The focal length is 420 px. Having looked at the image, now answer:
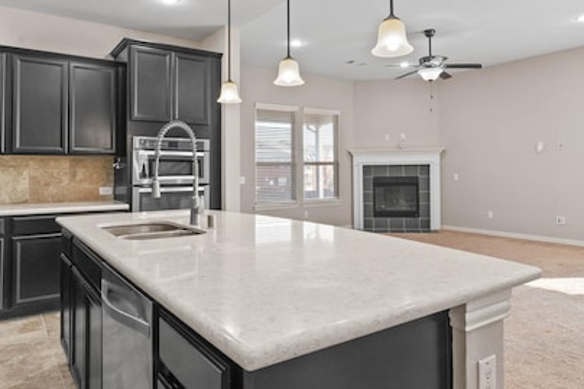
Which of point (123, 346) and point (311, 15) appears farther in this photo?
point (311, 15)

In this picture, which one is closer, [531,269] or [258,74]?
[531,269]

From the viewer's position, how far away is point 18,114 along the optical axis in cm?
365

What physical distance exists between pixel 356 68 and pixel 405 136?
173cm

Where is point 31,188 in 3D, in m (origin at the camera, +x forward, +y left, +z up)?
(4.06, 2.44, 0.07)

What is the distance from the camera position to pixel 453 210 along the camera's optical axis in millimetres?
7671

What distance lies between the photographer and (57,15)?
13.3 feet

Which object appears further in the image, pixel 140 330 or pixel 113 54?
pixel 113 54

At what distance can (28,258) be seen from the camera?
347 cm

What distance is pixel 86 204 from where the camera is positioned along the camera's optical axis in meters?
3.91

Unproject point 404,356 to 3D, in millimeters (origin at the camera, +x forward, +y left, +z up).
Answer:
(994, -261, -371)

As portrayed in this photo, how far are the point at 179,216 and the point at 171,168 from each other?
1.66 m

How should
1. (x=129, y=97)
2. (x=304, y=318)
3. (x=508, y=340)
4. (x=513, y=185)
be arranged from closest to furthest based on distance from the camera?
1. (x=304, y=318)
2. (x=508, y=340)
3. (x=129, y=97)
4. (x=513, y=185)

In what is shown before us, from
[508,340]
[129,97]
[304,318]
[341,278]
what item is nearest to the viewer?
[304,318]

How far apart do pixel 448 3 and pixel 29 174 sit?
14.6ft

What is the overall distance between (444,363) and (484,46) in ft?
19.0

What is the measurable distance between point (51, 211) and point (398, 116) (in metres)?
6.13

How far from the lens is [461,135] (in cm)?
741

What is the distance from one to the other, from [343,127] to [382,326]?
23.7ft

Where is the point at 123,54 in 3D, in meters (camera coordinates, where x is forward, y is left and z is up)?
(4.02, 1.61, 1.36)

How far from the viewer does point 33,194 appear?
13.4 feet

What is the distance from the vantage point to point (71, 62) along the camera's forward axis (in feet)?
12.6

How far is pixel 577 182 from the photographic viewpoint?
234 inches
